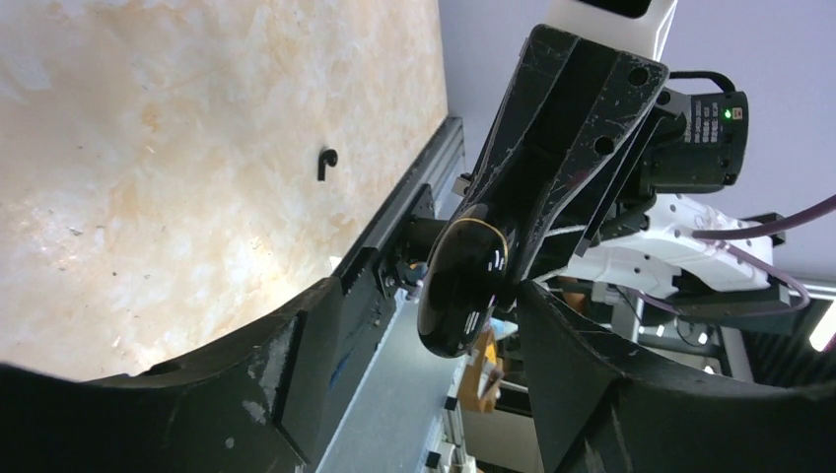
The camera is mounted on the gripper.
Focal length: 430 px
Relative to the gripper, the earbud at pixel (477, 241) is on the right.
